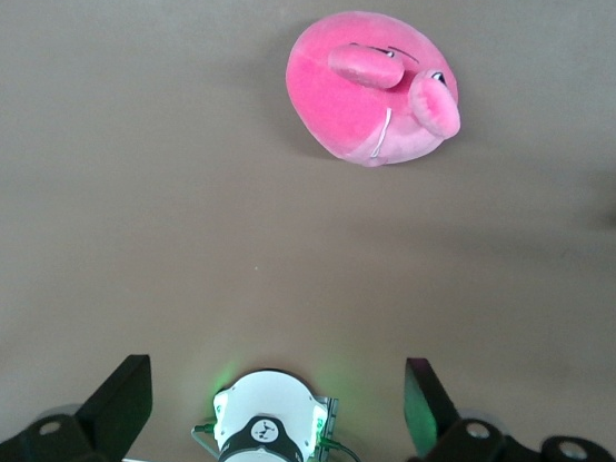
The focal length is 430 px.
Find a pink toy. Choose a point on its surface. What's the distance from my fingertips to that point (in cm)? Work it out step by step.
Where the fingertips would meet: at (278, 385), depth ≈ 16.4 cm
Pink toy: at (373, 89), depth ≈ 38.4 cm
Ahead = object depth − fingertip depth = 38.4 − 16.4 = 22.0 cm
Right of the fingertips ≈ 7.0 cm
Down from the fingertips ≈ -18.0 cm
Straight-line distance = √(ahead² + right² + down²) = √(22.0² + 7.0² + (-18.0)²) = 29.3 cm
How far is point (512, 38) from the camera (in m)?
0.50
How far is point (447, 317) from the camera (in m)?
0.62
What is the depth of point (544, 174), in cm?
54.7
